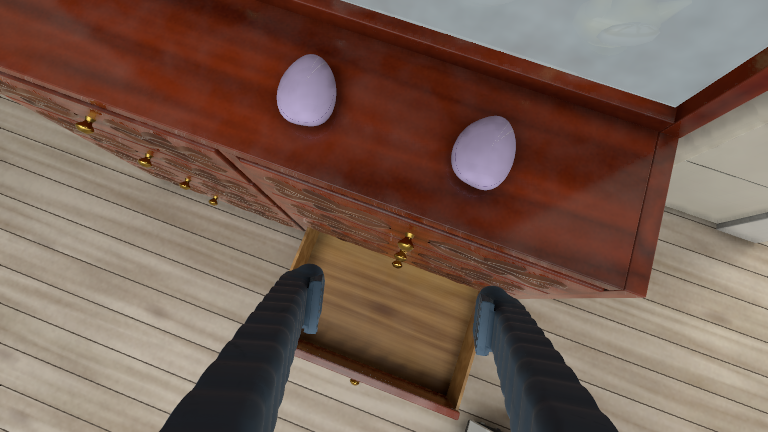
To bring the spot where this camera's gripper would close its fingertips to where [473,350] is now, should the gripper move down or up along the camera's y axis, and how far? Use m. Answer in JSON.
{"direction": "down", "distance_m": 0.234}

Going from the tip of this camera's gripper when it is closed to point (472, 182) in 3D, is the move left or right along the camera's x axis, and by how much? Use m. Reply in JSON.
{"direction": "right", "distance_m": 0.086}

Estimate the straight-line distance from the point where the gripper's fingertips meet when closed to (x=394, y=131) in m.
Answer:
0.233

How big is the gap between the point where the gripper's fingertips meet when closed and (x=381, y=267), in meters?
0.713

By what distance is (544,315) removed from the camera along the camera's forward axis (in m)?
1.053

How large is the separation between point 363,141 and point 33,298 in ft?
3.891

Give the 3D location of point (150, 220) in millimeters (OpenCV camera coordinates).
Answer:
(-693, 13, 1106)

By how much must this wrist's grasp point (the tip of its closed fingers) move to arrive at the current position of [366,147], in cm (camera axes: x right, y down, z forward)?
(-3.2, -15.3, 15.1)

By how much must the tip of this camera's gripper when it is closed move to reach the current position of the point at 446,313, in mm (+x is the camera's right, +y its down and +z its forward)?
(153, 185, 684)

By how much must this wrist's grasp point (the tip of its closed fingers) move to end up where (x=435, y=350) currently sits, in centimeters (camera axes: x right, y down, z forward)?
(12.1, 27.5, 66.4)

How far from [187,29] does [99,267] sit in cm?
91.0

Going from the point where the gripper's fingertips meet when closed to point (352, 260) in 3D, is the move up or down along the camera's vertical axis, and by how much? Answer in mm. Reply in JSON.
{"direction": "down", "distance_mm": 49}

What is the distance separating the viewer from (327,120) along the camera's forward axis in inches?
17.84

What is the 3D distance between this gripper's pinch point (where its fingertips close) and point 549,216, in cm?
23.4

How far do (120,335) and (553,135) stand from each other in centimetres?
118.3

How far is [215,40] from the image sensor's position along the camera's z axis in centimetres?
47.7

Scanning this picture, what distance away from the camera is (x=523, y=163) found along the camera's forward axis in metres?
0.442

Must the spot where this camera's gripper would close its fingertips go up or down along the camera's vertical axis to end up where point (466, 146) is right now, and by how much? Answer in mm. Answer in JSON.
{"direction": "up", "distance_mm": 148}

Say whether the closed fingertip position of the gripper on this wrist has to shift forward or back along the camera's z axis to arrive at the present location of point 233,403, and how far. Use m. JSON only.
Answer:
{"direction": "back", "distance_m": 0.197}

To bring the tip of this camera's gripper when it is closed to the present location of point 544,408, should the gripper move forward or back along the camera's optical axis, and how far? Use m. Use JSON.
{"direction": "back", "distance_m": 0.177}
